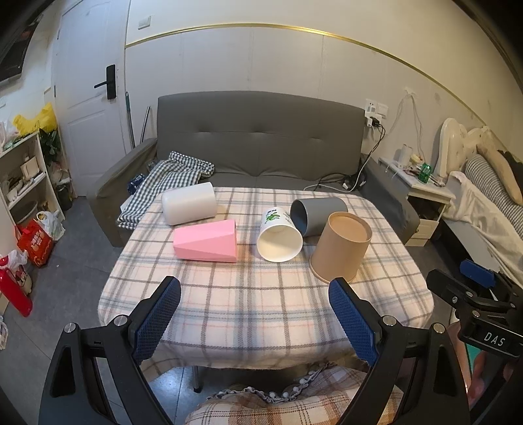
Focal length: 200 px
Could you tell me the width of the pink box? Approx. 56 mm
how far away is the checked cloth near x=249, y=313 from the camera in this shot Approx. 252 mm
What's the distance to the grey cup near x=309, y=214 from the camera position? Approx. 339 mm
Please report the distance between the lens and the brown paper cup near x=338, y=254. Approx. 266 mm
